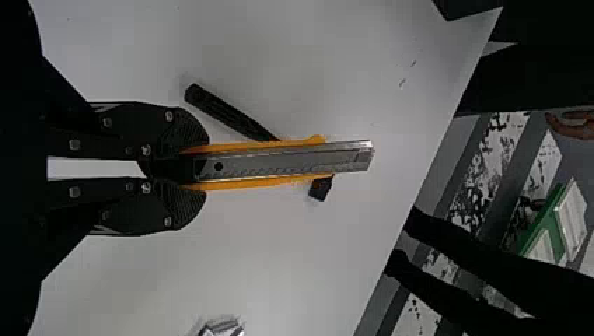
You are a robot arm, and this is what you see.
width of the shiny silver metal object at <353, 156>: 1.7cm.
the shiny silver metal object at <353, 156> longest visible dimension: 11.4cm.
